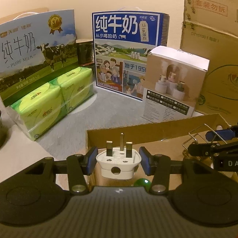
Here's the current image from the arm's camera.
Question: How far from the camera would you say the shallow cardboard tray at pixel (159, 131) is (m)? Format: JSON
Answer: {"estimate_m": 0.284}

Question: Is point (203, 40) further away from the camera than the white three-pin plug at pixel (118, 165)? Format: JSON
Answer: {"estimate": true}

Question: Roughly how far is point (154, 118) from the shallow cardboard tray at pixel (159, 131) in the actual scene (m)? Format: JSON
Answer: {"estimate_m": 0.071}

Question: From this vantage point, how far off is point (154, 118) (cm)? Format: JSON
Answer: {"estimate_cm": 35.0}

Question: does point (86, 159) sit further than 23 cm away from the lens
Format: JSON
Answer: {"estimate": false}

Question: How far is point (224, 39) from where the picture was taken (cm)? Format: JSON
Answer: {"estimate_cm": 22.7}

